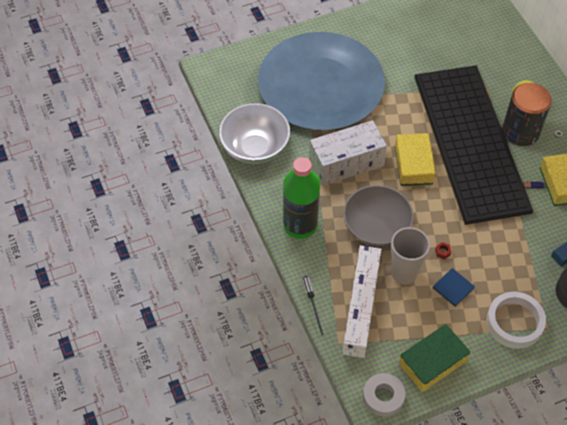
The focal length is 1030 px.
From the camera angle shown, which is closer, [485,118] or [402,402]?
[402,402]

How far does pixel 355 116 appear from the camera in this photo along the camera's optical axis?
2002 mm

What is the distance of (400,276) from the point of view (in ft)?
5.902

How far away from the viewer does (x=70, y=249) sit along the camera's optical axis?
2689mm

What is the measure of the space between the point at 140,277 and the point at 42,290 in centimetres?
25.1

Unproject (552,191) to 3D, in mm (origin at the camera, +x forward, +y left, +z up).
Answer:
(1910, -499, 39)

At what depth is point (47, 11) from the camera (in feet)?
10.318

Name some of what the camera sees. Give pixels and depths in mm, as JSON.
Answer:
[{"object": "bottle", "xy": [300, 200], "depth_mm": 1767}, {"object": "sponge", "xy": [415, 159], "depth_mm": 1924}]

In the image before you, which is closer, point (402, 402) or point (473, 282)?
point (402, 402)

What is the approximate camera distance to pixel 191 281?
263.9 centimetres

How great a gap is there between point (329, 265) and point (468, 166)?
13.29 inches

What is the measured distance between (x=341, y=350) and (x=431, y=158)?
1.364 ft

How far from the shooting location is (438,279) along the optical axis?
5.998 ft

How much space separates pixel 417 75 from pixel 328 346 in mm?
620

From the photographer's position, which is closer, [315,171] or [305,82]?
[315,171]

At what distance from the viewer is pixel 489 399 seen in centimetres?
246.8

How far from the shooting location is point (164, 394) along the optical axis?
2.471 metres

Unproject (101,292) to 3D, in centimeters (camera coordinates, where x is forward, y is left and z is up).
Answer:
(262.0, 46.3, -20.4)
